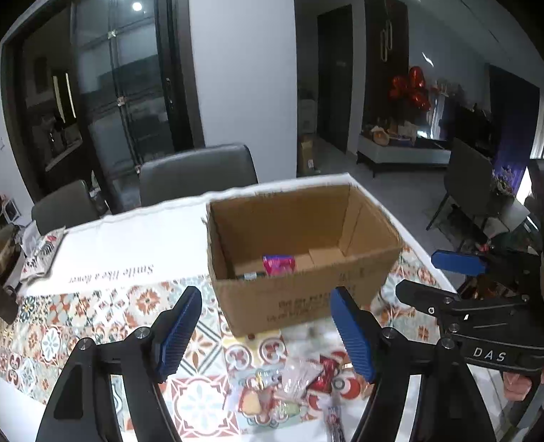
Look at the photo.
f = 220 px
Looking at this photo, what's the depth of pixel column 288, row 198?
12.8 in

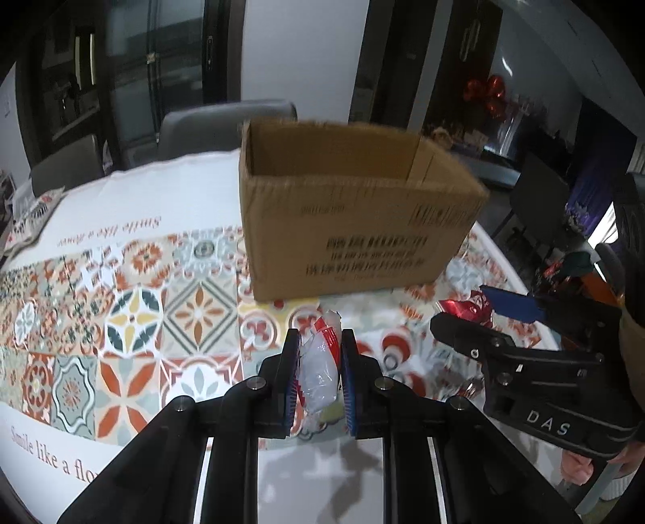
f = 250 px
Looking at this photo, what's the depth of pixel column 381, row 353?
9.5 in

